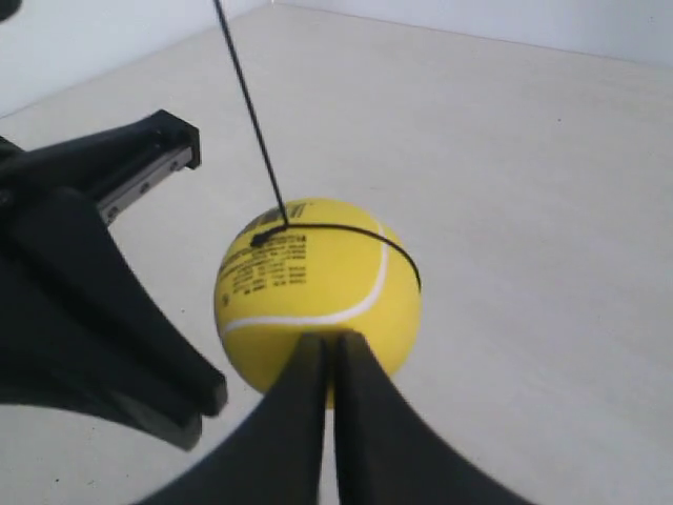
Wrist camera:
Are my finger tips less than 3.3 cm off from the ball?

yes

